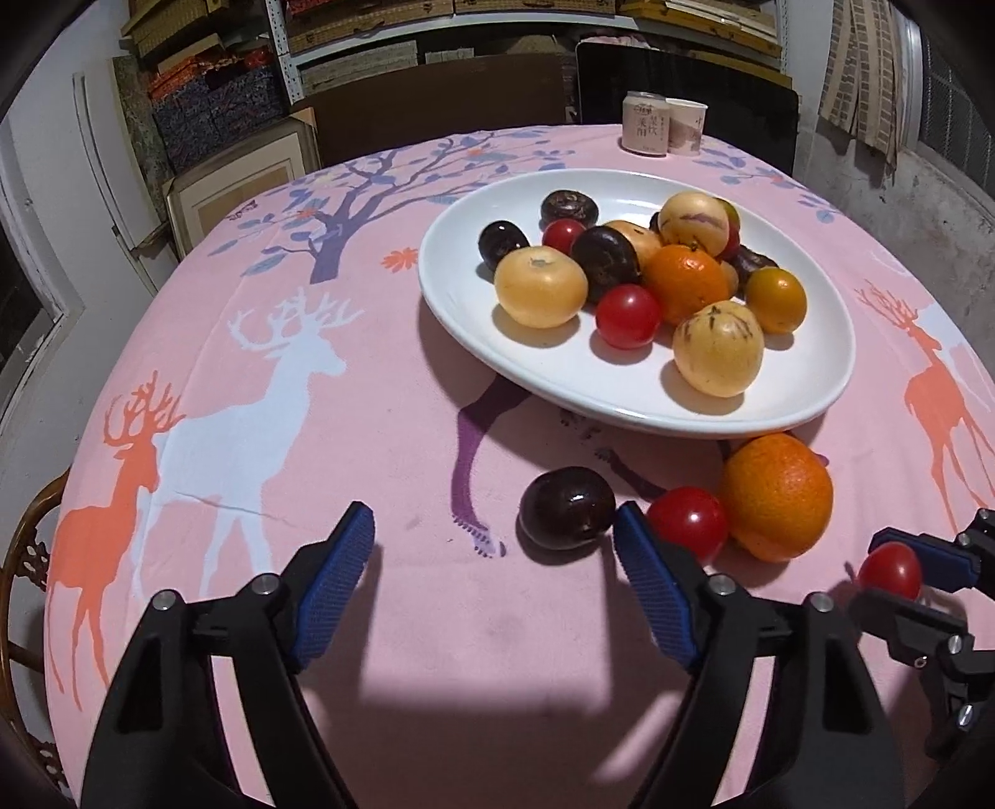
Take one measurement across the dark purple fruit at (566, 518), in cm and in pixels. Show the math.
True span ≈ 2.7 cm
Opposite edges: (566, 467), (566, 550)
Apparent span = 550 − 467 = 83 px
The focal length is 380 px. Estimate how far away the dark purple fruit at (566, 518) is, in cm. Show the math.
Distance = focal length × true span ÷ apparent span = 380 × 2.7 ÷ 83 = 12.4 cm
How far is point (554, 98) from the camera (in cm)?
94.1
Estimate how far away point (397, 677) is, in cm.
10.3
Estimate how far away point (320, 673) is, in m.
0.102
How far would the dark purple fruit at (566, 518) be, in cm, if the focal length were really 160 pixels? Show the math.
Distance = focal length × true span ÷ apparent span = 160 × 2.7 ÷ 83 = 5.2 cm
